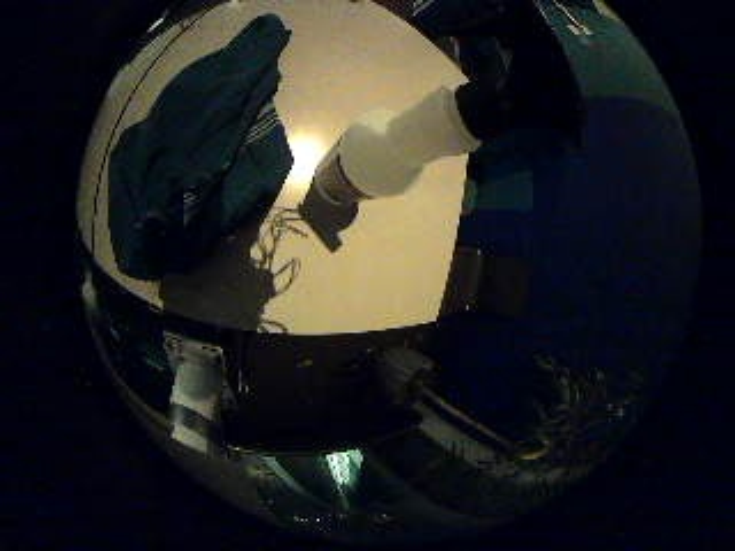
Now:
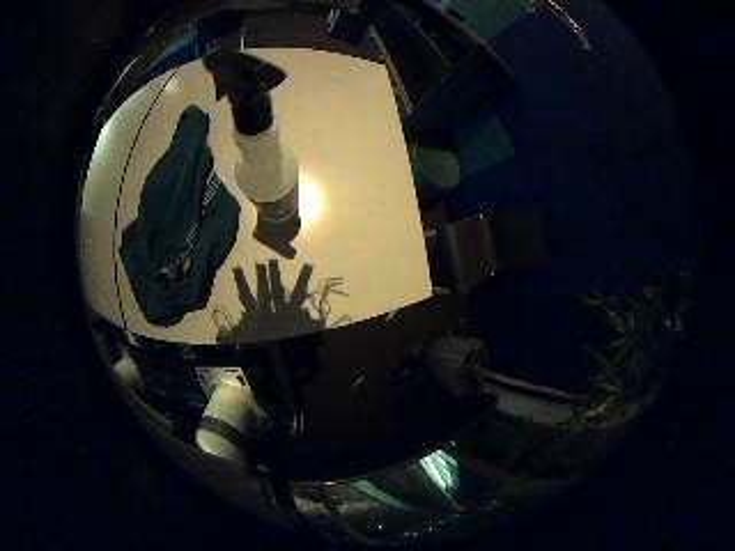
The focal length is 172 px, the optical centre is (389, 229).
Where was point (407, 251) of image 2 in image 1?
[434, 274]
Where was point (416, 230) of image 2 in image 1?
[448, 255]
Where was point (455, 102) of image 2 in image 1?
[503, 140]
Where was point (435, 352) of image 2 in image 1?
[387, 357]
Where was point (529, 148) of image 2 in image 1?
[547, 210]
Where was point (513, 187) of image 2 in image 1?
[517, 237]
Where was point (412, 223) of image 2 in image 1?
[447, 247]
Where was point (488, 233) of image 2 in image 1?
[478, 268]
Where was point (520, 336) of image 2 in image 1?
[468, 370]
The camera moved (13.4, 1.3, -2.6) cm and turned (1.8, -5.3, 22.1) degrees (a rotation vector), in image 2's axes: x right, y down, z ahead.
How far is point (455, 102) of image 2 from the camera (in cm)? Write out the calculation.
Match in image 1: (503, 140)
Lens distortion: too large to triangulate
Depth by eye: about 91.2 cm
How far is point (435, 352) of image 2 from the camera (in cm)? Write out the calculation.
Match in image 1: (387, 357)
Lens distortion: too large to triangulate
Depth by eye: about 116.3 cm
